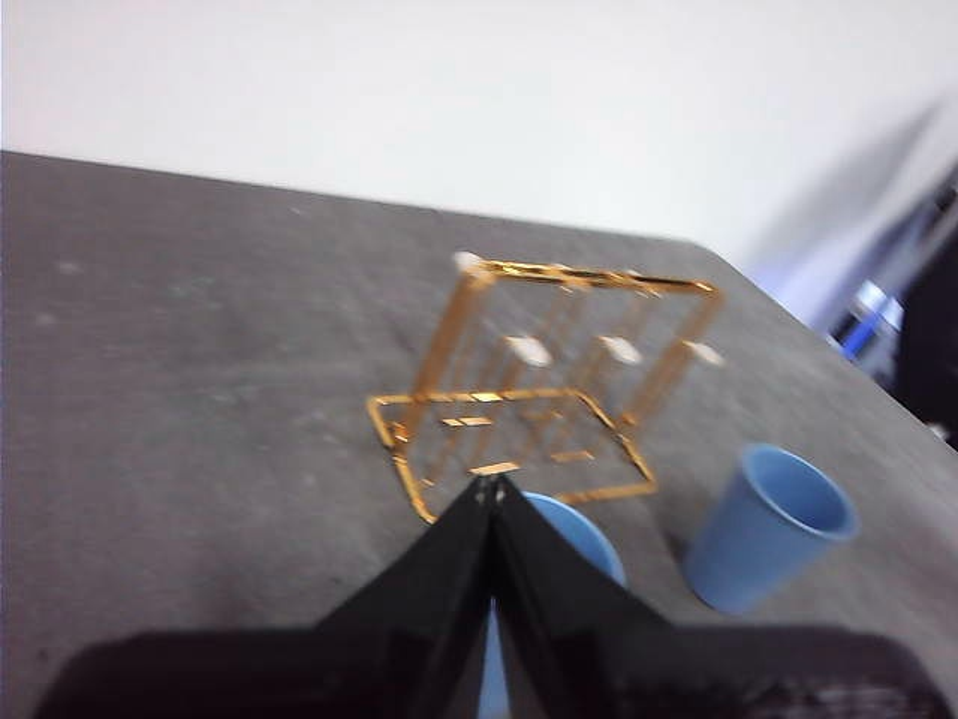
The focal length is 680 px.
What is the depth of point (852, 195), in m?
1.264
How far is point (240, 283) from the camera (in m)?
0.601
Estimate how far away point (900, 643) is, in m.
0.545
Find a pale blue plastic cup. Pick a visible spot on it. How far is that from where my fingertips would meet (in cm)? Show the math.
Where the fingertips would meet: at (489, 497), depth: about 13.3 cm
Pale blue plastic cup: at (780, 516), depth: about 43.7 cm
Ahead = object depth - fingertip depth = 43.7 - 13.3 = 30.4 cm
Right of the fingertips: about 18.6 cm
Down from the fingertips: about 7.3 cm
Total distance = sqrt(ahead^2 + right^2 + down^2) = sqrt(30.4^2 + 18.6^2 + 7.3^2) = 36.4 cm
